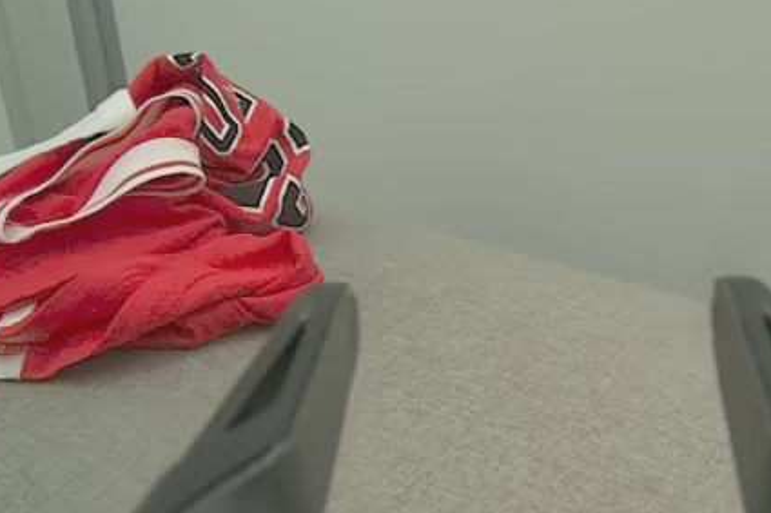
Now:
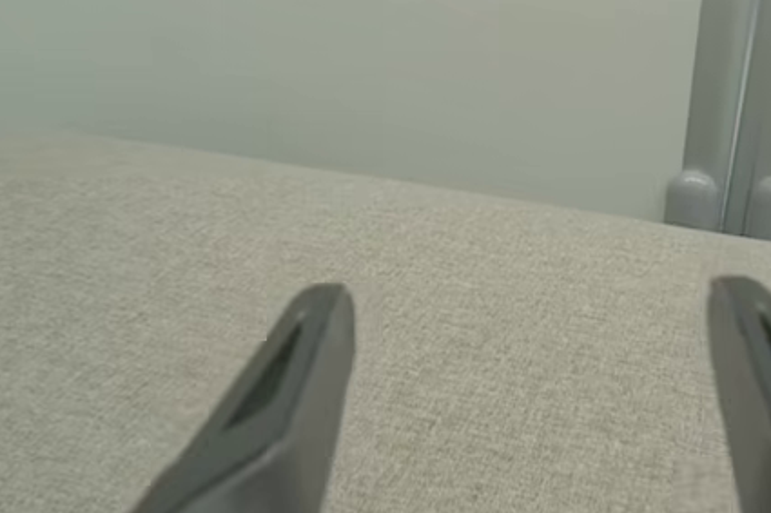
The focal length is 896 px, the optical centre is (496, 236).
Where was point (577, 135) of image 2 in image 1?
out of view
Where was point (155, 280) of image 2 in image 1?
[593, 395]
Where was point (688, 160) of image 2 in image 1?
out of view
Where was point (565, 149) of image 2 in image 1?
out of view
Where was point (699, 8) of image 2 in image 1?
out of view
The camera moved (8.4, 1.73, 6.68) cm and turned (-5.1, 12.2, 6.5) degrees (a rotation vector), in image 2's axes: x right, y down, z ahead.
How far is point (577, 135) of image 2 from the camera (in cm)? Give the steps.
Match in image 1: out of view, so can't triangulate
Estimated depth ≈ 65.8 cm
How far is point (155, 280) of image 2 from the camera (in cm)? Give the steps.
Match in image 1: (593, 395)
Lens distortion: small
With the camera's turn undone = (593, 395) rotated by (5.1, -12.2, -6.5) degrees = (414, 312)
Parallax in x = 414 - 155 = 259 px
Pixels from centre = 414 - 496 = -82 px
Depth = (focal length * move right - pixels from centre * move ahead) / parallax = (896 * 8.4 - (-82) * 6.68) / 259 = (7526.4 - (-547.76)) / 259 = 8074.16 / 259 = 31.2 cm
